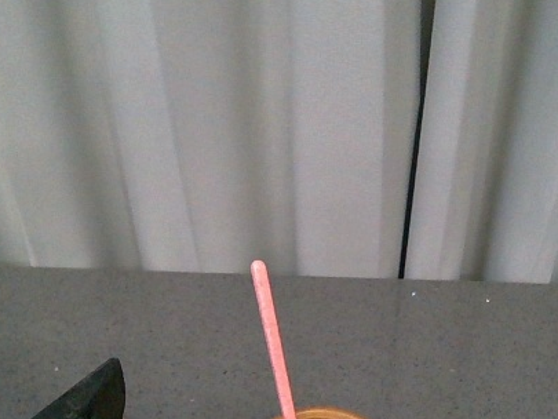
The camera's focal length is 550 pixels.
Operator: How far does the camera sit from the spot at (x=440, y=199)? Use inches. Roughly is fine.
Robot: Around 24 inches
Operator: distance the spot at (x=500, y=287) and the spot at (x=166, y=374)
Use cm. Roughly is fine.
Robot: Around 38 centimeters
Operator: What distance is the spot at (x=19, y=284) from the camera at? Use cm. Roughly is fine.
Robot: Around 66 centimeters
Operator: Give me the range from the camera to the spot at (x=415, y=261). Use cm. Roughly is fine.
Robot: Around 65 centimeters
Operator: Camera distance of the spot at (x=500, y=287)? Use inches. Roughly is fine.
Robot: Around 24 inches
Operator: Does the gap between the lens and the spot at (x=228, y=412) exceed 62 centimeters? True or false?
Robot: False
